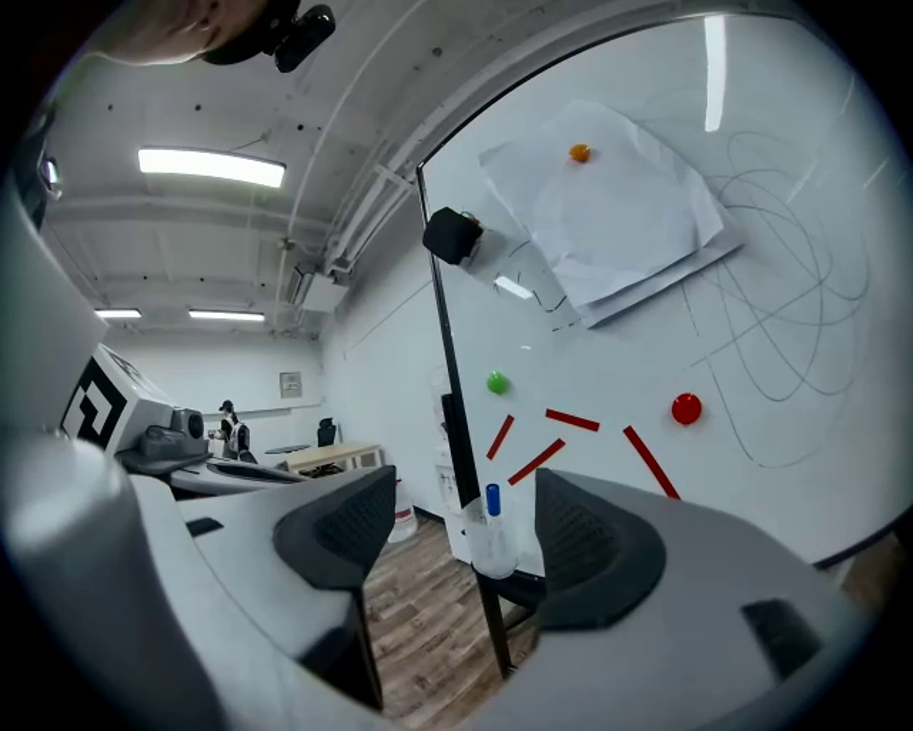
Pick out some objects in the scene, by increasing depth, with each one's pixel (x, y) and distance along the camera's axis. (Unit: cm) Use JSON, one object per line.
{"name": "green round magnet", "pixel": [497, 383], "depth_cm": 28.5}
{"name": "black whiteboard eraser", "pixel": [451, 236], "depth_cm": 28.9}
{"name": "wooden table", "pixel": [353, 454], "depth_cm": 220.9}

